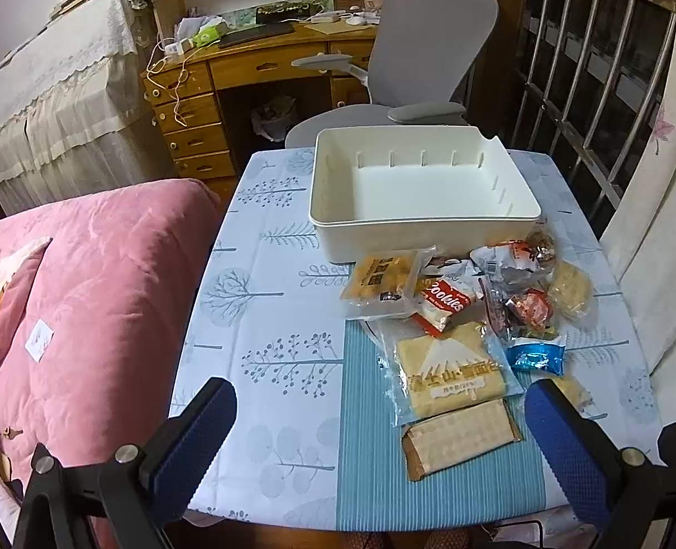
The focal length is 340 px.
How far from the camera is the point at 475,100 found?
1.02 m

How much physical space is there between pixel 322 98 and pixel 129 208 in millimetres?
1217

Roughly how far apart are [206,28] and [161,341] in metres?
1.34

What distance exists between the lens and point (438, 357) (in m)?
0.42

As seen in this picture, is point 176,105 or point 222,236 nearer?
point 222,236

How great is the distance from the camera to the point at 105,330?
65.6 cm

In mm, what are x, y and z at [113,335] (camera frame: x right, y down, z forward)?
(-508, 130, 646)

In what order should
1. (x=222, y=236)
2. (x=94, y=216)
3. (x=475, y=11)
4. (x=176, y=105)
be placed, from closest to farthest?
1. (x=222, y=236)
2. (x=475, y=11)
3. (x=94, y=216)
4. (x=176, y=105)

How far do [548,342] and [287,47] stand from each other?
131.3cm

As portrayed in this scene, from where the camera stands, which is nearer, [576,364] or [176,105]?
[576,364]

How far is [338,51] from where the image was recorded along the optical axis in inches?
44.78

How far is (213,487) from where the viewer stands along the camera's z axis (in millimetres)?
360

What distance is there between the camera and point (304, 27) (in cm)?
122.1

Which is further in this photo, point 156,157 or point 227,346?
point 156,157

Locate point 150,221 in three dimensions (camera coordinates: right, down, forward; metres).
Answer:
(-0.519, -0.146, 0.841)

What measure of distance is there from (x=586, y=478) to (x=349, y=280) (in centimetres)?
43.3

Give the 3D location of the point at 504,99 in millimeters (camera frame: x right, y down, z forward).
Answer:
(546, -602, 963)

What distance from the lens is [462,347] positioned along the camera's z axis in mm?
420

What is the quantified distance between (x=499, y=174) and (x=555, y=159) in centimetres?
29.7

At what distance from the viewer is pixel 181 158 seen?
5.047 feet

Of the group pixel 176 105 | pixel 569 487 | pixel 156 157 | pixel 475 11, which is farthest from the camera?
pixel 156 157

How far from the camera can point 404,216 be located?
592mm

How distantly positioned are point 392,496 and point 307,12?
1798 millimetres
